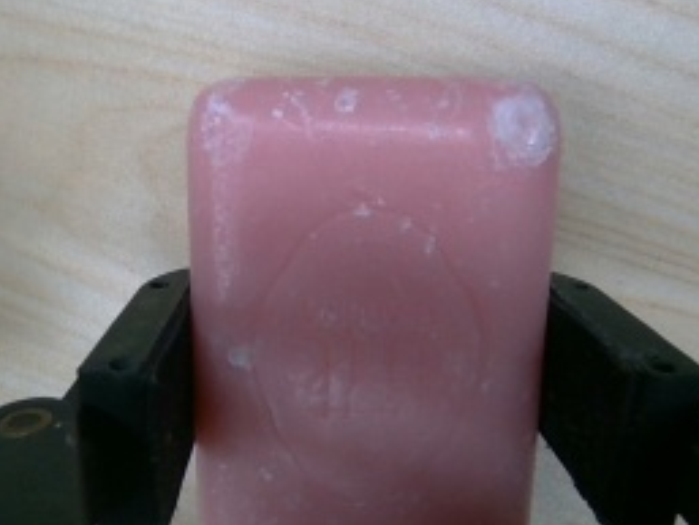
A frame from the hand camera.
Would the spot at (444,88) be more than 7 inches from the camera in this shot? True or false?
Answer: False.
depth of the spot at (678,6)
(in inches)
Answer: 4.2 inches.
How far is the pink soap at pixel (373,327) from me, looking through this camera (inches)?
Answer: 3.1 inches.
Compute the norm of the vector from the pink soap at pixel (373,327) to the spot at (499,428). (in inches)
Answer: 0.9 inches.
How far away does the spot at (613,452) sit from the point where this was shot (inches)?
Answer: 2.9 inches.
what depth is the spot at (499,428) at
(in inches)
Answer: 3.2 inches.
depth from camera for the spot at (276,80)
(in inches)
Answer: 3.0 inches.
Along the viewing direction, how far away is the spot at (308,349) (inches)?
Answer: 3.1 inches.
